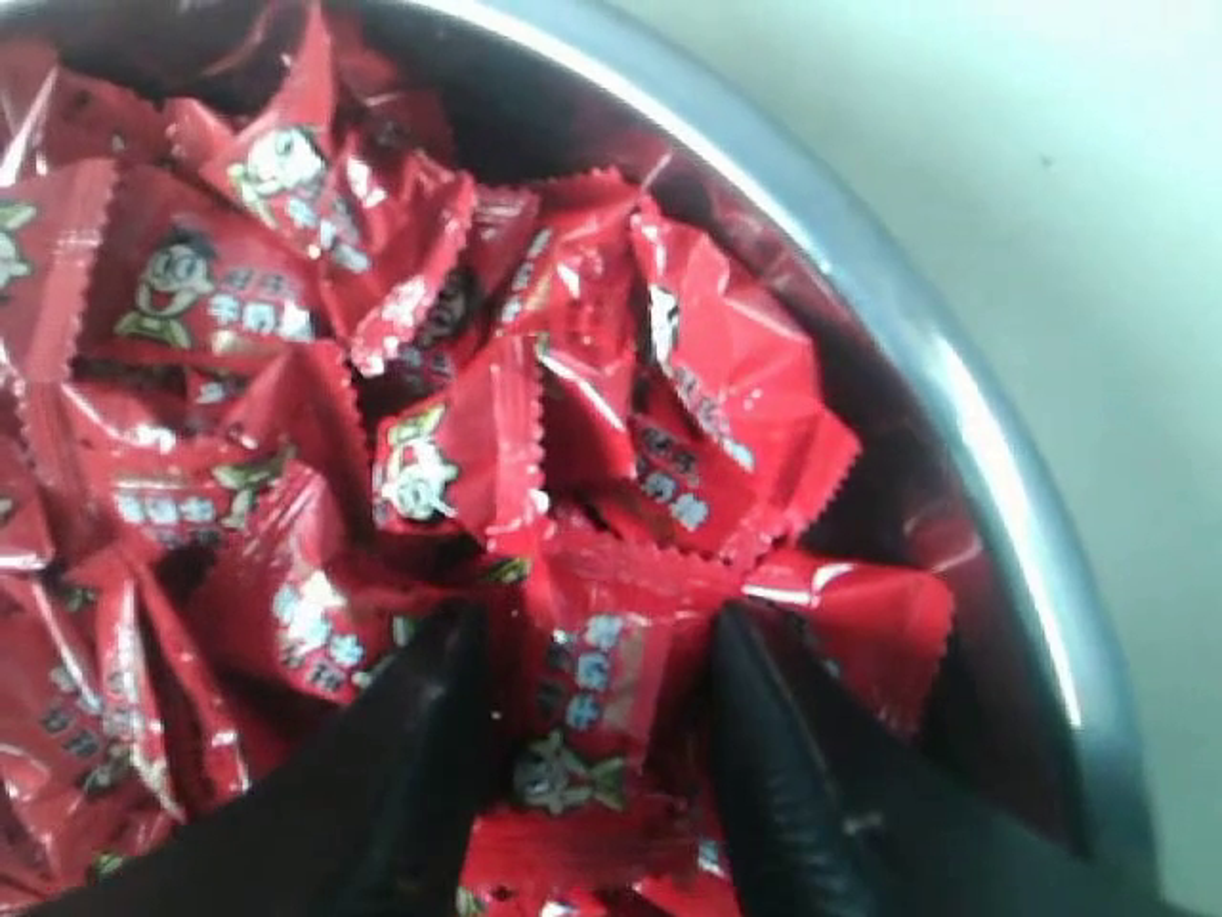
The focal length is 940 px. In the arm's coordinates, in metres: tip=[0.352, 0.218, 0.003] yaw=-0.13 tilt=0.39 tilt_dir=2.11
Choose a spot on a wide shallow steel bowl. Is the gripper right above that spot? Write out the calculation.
Wide shallow steel bowl: at (558, 86)
Where the gripper would land: (603, 668)
Offset right in the image ~ -0.006 m
Offset up in the image ~ 0.072 m
Image right, in the arm's axes = (cos(yaw), sin(yaw)) = (cos(-0.13), sin(-0.13)) = (0.992, -0.130)
Image up, in the arm's axes = (-sin(yaw), cos(yaw)) = (0.130, 0.992)
Move = offset right * image right + offset up * image up = -0.006 * (0.992, -0.130) + 0.072 * (0.130, 0.992) = (0.003, 0.072) m
New position = tip + move = (0.352, 0.218) + (0.003, 0.072) = (0.355, 0.290) m
Length of the move = sqrt(0.003**2 + 0.072**2) = 0.072 m
Lined up (within 0.02 m)? 0.072 >= 0.02, so no
